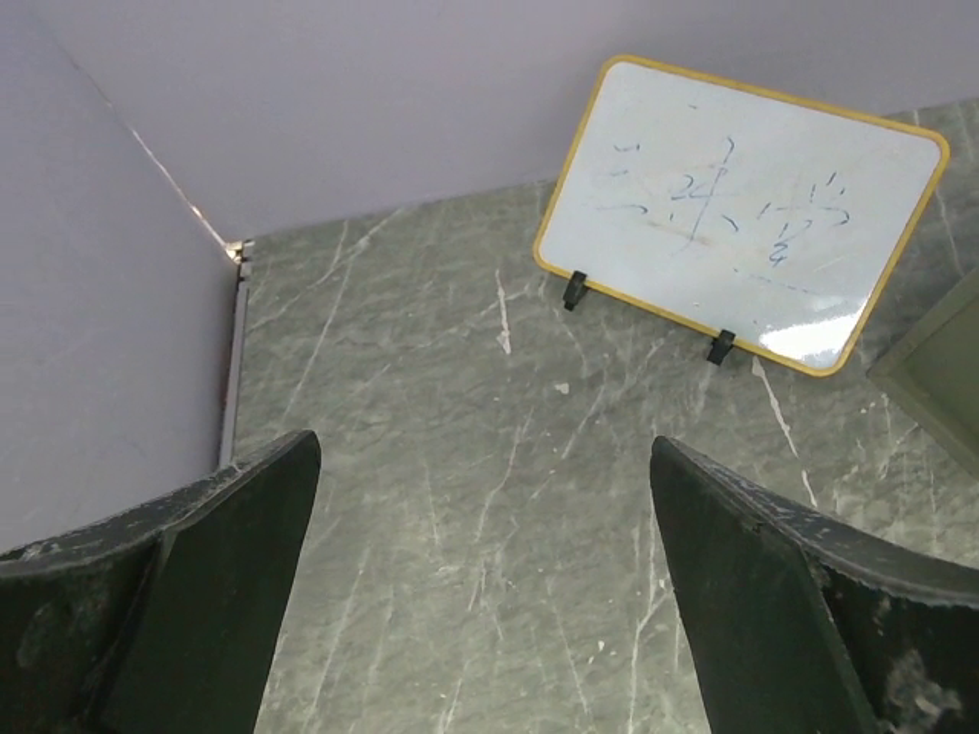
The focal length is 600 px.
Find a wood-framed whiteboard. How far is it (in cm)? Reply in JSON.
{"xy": [753, 213], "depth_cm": 52.2}
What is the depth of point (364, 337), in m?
0.62
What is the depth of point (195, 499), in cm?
9.7
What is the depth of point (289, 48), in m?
0.53
